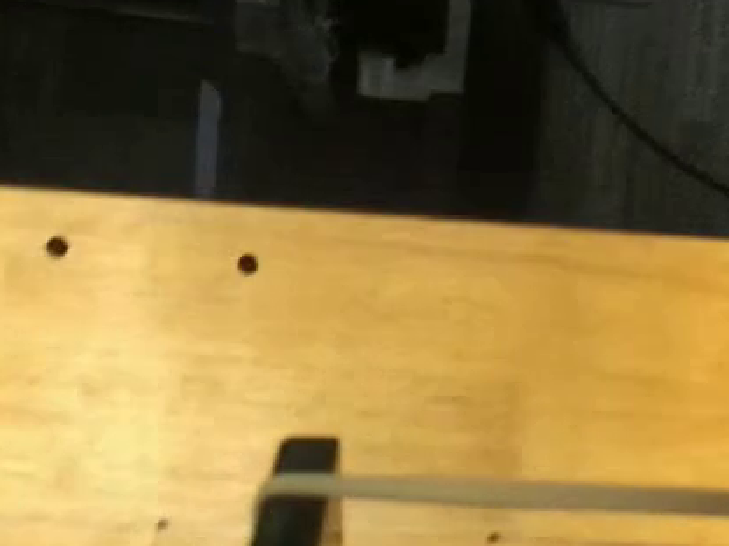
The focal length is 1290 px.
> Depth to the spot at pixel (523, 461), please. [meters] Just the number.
0.571
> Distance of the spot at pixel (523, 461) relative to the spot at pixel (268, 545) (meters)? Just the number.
0.451
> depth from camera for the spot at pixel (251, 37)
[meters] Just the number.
0.582
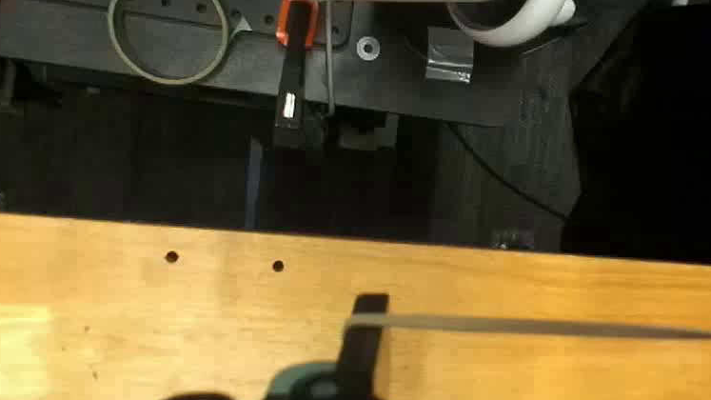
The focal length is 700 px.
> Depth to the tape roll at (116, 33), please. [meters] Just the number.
0.556
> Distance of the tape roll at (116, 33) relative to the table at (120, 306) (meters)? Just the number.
0.206
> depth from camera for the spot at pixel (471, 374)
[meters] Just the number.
0.581
